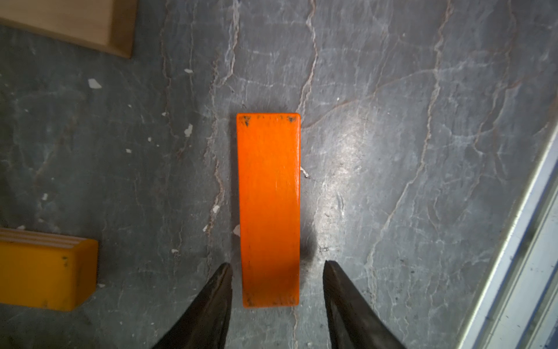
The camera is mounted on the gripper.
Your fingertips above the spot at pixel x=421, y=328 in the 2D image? yes
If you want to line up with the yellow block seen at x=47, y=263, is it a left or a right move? left
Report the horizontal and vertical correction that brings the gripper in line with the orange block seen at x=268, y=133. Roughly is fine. left 4 mm / up 62 mm
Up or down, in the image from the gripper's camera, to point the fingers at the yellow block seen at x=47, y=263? up
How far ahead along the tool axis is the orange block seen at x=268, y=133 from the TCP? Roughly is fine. ~20 mm
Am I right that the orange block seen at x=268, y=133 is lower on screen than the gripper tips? no
